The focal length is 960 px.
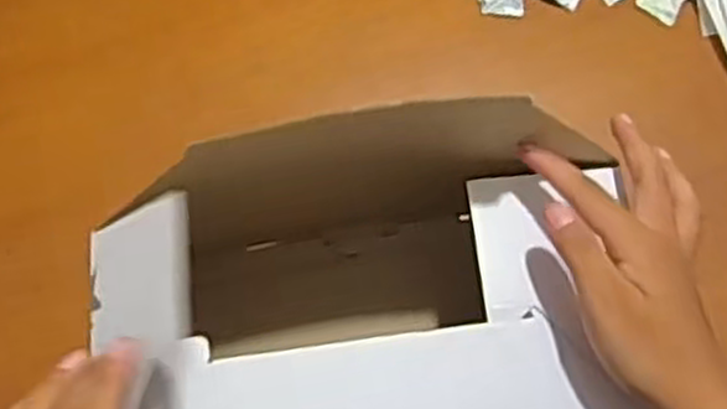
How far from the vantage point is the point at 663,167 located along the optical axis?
1.602 feet

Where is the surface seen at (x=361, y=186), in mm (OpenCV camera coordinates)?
(-1, -10, 516)

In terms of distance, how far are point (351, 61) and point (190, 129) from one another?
4.68 inches

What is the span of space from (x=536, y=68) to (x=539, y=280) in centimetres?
20.8

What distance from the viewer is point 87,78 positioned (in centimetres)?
65.6

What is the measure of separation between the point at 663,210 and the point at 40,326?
0.37 m

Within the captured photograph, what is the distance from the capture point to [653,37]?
65.6cm

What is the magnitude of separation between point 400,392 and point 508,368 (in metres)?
0.05

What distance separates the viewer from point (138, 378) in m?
0.43

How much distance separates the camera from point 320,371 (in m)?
0.47

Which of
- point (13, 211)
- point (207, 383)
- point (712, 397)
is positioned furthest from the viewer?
point (13, 211)

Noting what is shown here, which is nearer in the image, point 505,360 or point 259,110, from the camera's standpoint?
point 505,360

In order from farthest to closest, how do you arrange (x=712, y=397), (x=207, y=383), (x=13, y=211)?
1. (x=13, y=211)
2. (x=207, y=383)
3. (x=712, y=397)

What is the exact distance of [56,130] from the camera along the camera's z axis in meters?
0.64

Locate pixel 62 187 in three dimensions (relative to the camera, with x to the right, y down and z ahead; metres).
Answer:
(-0.195, -0.011, 0.632)

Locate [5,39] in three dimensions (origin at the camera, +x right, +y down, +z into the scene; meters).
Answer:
(-0.243, -0.112, 0.654)

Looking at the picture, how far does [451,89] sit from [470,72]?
0.02 m

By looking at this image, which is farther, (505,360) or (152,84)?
(152,84)

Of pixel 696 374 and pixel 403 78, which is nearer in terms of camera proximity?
pixel 696 374

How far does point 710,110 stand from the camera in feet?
2.09

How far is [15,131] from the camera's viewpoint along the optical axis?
25.11 inches

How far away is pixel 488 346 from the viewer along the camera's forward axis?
0.48 meters

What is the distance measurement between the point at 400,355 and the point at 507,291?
0.205 feet
